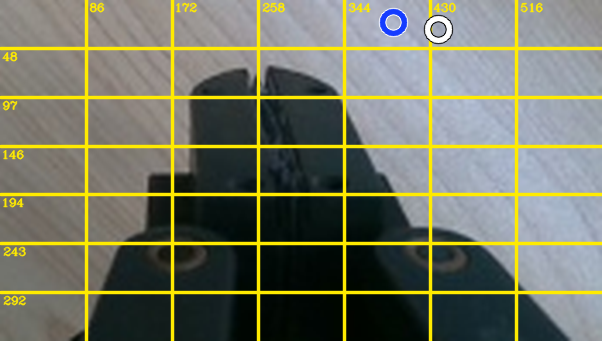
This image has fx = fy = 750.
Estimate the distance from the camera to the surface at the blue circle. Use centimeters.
21.6 cm
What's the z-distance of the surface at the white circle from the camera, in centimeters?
21.7 cm
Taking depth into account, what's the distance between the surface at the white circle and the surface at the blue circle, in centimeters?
1.3 cm
